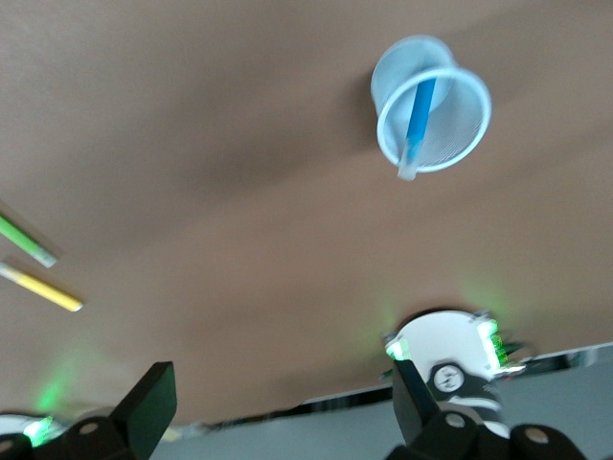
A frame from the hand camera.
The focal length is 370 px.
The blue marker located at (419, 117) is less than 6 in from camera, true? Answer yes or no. no
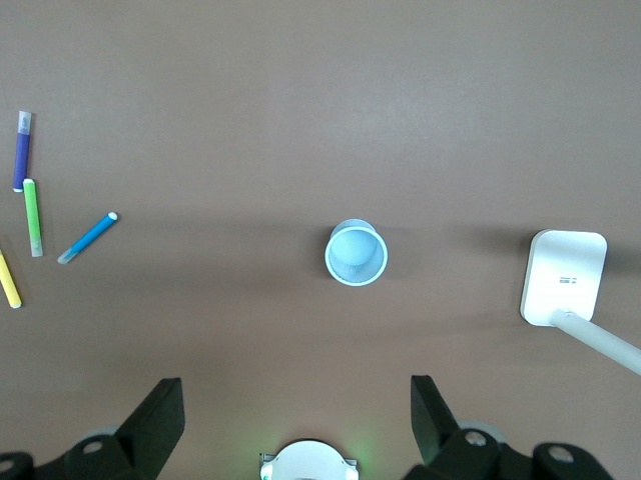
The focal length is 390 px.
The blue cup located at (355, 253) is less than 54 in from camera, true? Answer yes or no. yes
